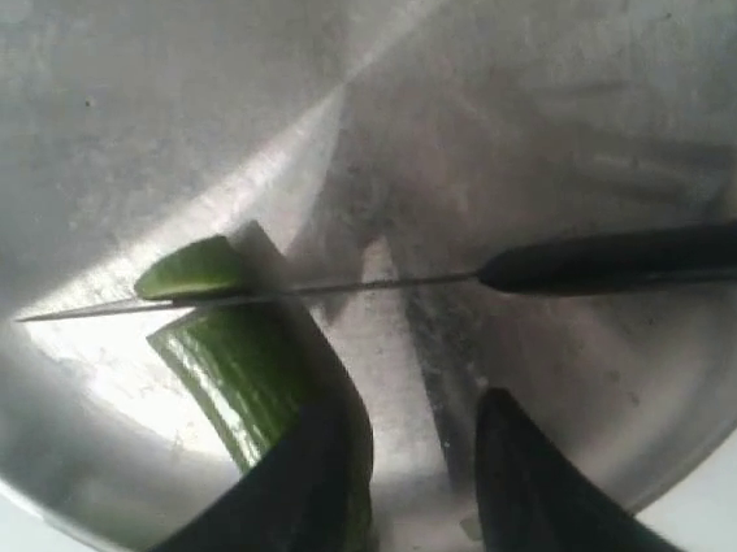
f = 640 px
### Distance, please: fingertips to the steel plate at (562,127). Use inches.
Approximately 4 inches.

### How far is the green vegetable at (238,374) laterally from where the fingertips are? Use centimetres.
It comes to 3 centimetres left.

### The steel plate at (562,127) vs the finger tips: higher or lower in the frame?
The steel plate at (562,127) is higher in the frame.

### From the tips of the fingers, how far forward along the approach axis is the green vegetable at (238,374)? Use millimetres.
7 millimetres more.

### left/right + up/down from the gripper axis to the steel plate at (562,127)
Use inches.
Move 2 inches right and 2 inches up.

